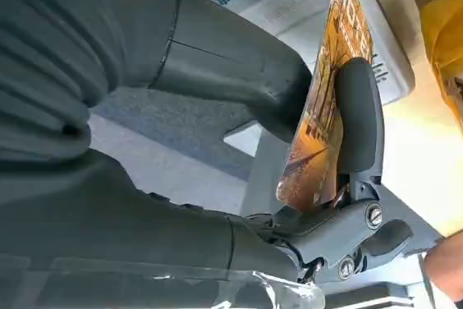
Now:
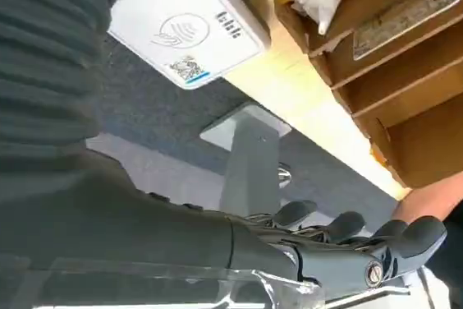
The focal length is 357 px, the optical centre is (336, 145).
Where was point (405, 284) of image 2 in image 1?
[409, 296]
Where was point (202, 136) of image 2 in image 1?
[226, 140]
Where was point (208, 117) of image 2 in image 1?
[234, 121]
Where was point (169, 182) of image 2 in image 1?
[187, 182]
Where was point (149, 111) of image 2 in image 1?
[176, 112]
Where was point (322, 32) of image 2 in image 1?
out of view
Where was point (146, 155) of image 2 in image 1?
[168, 155]
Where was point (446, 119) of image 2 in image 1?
out of view
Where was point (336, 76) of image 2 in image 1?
out of view
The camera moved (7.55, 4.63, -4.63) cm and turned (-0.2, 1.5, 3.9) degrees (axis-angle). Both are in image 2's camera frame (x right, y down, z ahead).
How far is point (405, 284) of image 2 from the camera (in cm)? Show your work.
Same point in image 1: (409, 296)
Lens distortion: small
With the camera's turn undone = (409, 296) rotated by (0.2, -1.5, -3.9) degrees = (409, 289)
Parallax in y = 289 - 284 = 5 px, too small to triangulate
Depth by eye: about 563.0 cm
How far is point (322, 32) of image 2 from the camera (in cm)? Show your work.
Same point in image 1: out of view, so can't triangulate
Depth by eye: about 20.9 cm
